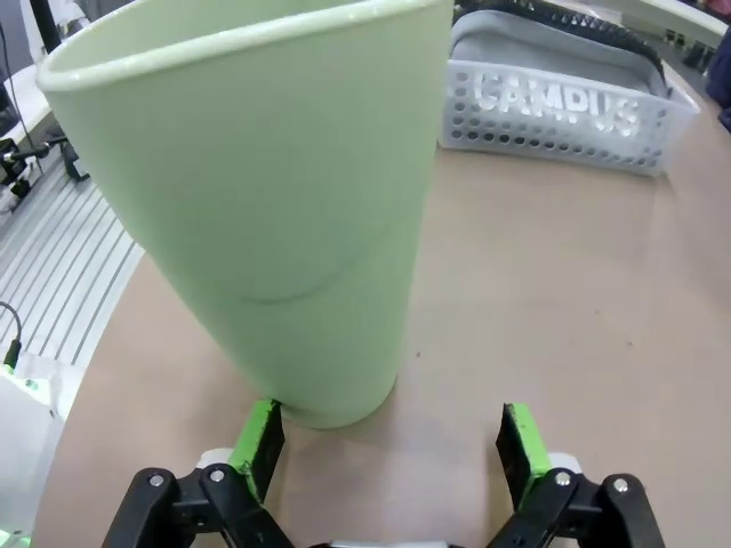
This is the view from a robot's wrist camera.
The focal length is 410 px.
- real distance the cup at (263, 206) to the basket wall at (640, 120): 0.30 m
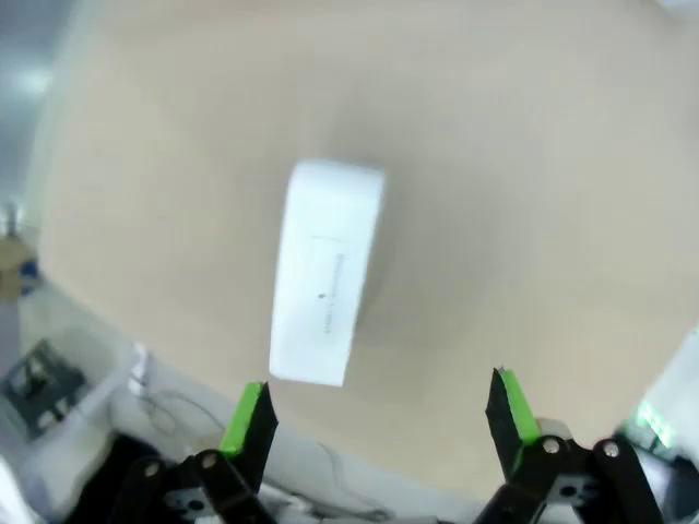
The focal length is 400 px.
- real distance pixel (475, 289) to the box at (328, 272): 0.13 m
